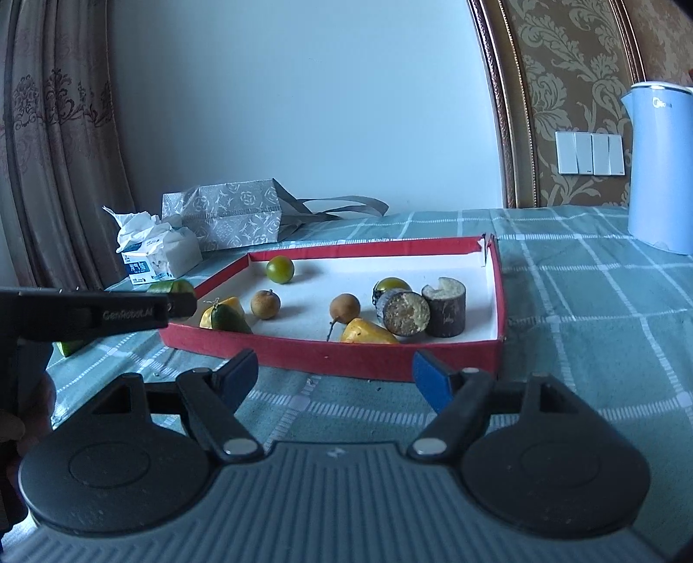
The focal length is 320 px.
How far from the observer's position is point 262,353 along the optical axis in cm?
23.9

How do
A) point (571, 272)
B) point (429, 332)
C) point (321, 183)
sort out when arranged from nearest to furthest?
point (429, 332), point (571, 272), point (321, 183)

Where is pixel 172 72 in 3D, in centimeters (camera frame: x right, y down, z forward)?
(-54.2, -68.3, 82.6)

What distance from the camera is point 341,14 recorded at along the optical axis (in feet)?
2.011

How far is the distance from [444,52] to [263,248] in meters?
0.600

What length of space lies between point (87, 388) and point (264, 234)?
39.9cm

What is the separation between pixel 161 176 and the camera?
100.8cm

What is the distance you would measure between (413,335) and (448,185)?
58.2cm

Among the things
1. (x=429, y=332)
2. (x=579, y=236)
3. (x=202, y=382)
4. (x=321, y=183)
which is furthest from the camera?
(x=321, y=183)

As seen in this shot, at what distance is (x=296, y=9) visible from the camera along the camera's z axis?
2.086 feet

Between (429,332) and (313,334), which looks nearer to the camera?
(429,332)

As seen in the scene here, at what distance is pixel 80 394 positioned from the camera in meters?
0.235

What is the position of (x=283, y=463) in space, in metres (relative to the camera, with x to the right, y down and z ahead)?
(-0.009, 0.035, 0.052)

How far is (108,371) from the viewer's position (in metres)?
0.271

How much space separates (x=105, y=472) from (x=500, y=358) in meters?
0.198

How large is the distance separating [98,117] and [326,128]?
95.1 centimetres

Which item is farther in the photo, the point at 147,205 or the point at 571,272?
the point at 147,205

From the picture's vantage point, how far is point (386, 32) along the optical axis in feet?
1.974

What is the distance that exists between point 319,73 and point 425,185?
0.393 m

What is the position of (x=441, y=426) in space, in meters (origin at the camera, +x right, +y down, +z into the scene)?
(0.024, 0.033, 0.063)

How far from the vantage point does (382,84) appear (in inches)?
26.28

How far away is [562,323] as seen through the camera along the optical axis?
8.41 inches
